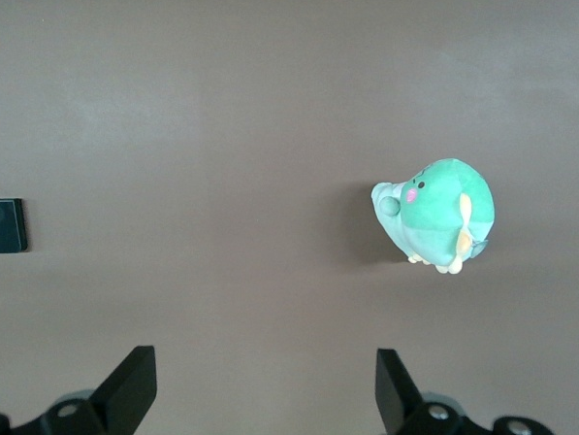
Distance of pixel <113, 313> from the lens? Round it. Answer: Roughly 0.61 meters.
Work out how far pixel <171, 366> is from the camera's viewpoint. Round it. Answer: Roughly 0.63 meters.
Based on this photo, what's the distance between the phone seen at <1, 226> and pixel <191, 67>? Round it. Answer: Roughly 0.38 meters.
Looking at this photo, what's the depth of pixel <191, 67>? Round it. Answer: Roughly 0.55 meters.
